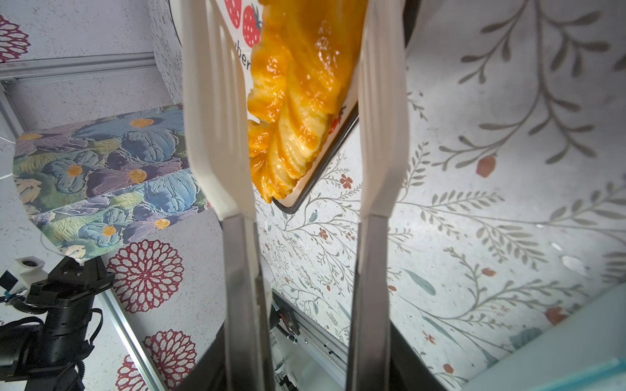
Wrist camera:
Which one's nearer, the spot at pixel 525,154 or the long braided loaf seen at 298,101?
the spot at pixel 525,154
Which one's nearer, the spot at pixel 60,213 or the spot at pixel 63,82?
the spot at pixel 60,213
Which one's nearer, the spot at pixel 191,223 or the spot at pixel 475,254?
the spot at pixel 475,254
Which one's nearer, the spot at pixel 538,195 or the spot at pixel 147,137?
the spot at pixel 538,195
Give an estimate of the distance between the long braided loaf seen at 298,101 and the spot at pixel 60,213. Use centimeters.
36.3 cm
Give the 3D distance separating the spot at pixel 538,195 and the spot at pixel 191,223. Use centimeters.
85.7 cm
